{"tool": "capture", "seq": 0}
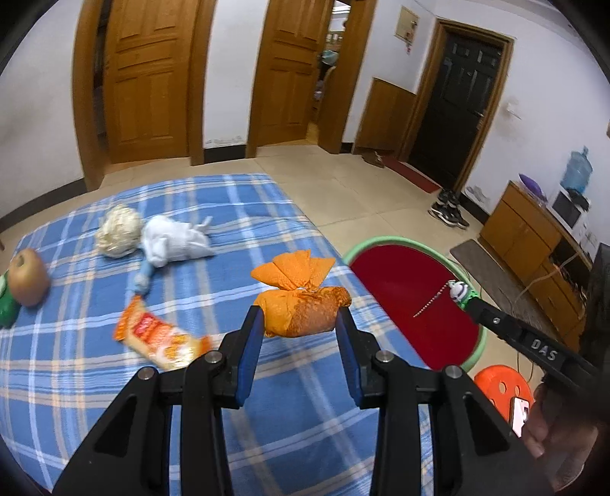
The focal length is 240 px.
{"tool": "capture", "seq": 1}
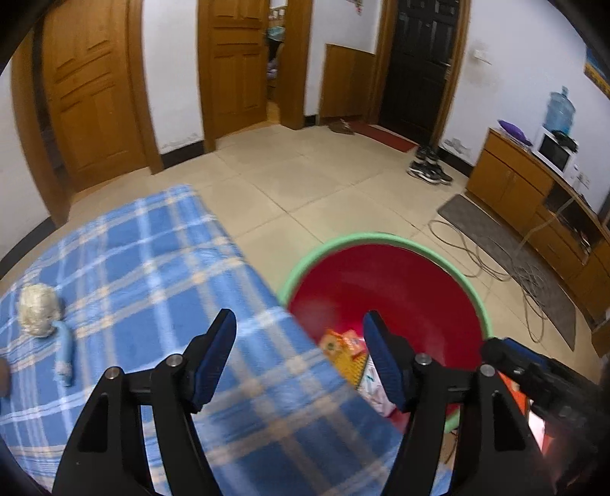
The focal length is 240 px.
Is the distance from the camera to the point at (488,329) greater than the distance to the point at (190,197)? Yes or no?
no
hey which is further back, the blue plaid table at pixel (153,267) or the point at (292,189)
point at (292,189)
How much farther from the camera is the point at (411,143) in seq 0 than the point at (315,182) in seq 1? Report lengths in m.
1.07
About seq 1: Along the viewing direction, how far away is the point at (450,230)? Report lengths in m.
1.15
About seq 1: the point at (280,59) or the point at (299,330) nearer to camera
point at (299,330)
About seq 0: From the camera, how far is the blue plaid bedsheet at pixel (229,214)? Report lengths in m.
0.31
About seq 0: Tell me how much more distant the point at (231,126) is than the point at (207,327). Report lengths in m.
1.34
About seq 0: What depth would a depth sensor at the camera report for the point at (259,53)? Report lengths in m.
1.20
